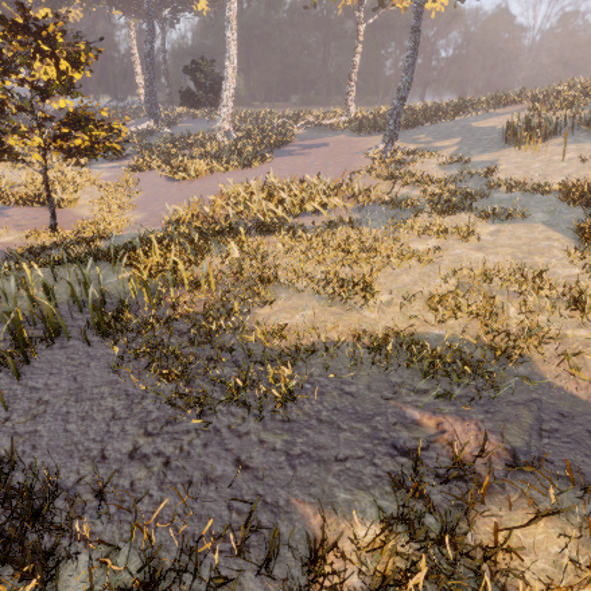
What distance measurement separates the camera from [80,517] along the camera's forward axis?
4.60m

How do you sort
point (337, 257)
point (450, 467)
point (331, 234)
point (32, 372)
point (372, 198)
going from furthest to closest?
1. point (372, 198)
2. point (331, 234)
3. point (337, 257)
4. point (32, 372)
5. point (450, 467)

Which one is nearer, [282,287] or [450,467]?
[450,467]

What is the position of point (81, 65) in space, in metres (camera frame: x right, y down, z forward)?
(-7.27, -7.72, 14.63)

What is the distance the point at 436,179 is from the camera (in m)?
17.3

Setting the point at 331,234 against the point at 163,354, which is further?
the point at 331,234

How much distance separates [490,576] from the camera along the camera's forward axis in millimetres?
3748

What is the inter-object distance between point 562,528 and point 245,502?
10.4 feet

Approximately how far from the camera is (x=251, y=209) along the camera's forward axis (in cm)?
1687

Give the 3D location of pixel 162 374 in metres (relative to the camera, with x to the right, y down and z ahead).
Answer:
(-2.33, 1.39, 7.23)

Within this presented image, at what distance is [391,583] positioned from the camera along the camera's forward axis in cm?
388

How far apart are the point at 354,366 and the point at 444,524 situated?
3.18m

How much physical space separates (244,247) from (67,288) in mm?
4985

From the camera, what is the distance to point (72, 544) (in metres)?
4.36

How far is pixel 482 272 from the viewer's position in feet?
31.4

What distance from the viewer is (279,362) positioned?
7016 millimetres

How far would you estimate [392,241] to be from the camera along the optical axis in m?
11.3

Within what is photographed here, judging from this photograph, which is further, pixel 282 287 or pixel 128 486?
pixel 282 287

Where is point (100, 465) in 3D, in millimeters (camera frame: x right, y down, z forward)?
(-2605, 2264, 5391)

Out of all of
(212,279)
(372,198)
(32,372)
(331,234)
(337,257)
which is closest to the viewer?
(32,372)

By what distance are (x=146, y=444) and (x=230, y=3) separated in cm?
3994

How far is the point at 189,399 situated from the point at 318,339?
276cm

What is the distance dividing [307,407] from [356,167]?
18.3 m
